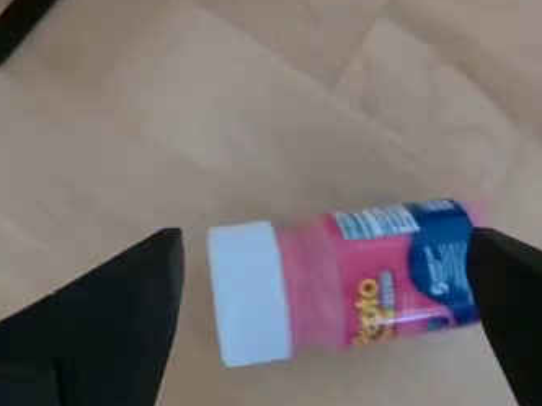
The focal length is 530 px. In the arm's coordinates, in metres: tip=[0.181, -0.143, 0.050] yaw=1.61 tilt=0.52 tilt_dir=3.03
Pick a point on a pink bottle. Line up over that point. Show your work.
Pink bottle: pixel (345, 281)
Going straight down, the gripper lands at: (303, 245)
Offset right in the picture ~ 0.011 m
Offset up in the picture ~ -0.009 m
Picture right, in the arm's axes = (cos(yaw), sin(yaw)) = (cos(1.61), sin(1.61)) = (-0.039, 0.999)
Picture up, in the arm's axes = (-sin(yaw), cos(yaw)) = (-0.999, -0.039)
Move = offset right * picture right + offset up * picture up = 0.011 * (-0.039, 0.999) + (-0.009) * (-0.999, -0.039) = (0.009, 0.011) m
Target = tip + move = (0.181, -0.143) + (0.009, 0.011) = (0.190, -0.132) m
Length of the move = sqrt(0.009**2 + 0.011**2) = 0.014 m
Lined up before the move (within 0.02 m)? 0.014 < 0.02, so yes
